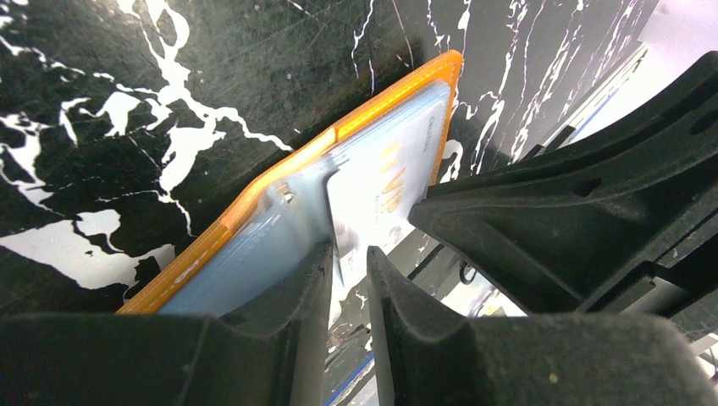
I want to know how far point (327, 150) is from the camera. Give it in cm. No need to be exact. Around 11 cm
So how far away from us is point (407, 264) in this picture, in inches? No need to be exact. Around 10 in
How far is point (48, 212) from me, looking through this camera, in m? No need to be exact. Around 0.07 m
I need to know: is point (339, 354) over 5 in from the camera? Yes
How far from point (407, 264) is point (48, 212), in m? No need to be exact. Around 0.21 m
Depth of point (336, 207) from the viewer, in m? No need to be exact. Around 0.13 m
